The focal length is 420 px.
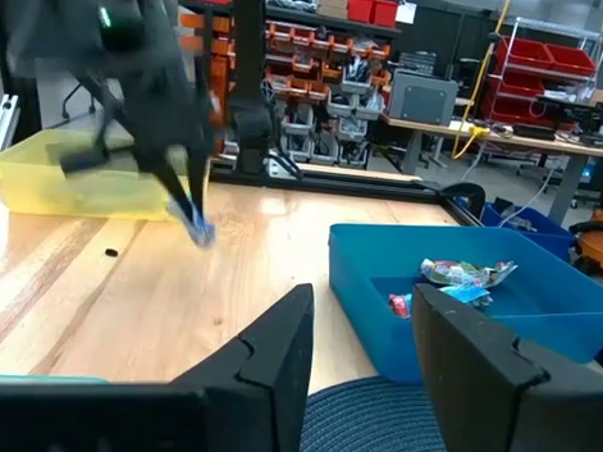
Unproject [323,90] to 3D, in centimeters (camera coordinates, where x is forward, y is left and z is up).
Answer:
(231.3, -12.5, 75.8)

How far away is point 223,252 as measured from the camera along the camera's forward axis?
1.683ft

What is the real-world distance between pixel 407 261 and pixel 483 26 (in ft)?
12.25

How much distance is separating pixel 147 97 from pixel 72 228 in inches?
10.81

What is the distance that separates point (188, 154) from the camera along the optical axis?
14.99 inches

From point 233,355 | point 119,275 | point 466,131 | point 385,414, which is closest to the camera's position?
point 233,355

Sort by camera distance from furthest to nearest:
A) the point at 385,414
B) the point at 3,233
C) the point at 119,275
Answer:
the point at 3,233
the point at 119,275
the point at 385,414

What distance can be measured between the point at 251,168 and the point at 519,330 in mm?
532

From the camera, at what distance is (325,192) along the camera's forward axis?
0.77 metres

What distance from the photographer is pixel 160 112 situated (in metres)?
0.32

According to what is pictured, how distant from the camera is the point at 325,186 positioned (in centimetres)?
76.9

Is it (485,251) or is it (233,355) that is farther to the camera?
(485,251)

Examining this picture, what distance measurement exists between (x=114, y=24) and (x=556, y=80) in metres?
3.50

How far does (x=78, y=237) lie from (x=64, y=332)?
0.18m

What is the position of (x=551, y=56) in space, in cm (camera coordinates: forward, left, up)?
(289.0, -181.4, 122.9)

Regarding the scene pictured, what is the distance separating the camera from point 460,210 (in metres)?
0.74

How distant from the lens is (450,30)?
3.49 m

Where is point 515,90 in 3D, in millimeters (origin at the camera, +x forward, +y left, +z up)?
(2819, -1505, 955)

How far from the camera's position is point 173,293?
1.385ft

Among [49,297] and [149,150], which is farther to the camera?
[49,297]

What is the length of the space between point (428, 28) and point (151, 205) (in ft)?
11.81

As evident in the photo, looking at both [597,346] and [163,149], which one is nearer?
[163,149]

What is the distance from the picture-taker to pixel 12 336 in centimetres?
34.4
